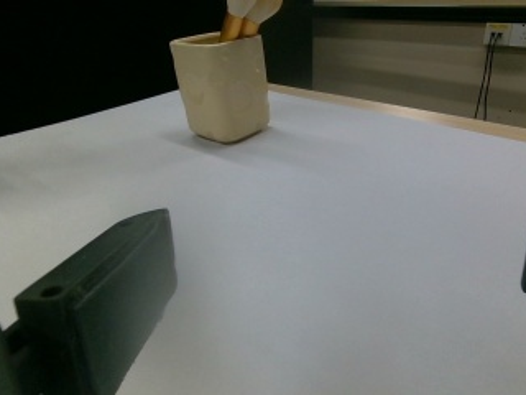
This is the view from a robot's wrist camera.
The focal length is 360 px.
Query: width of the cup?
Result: 96 mm
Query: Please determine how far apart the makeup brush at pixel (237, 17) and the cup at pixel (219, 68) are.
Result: 56 mm
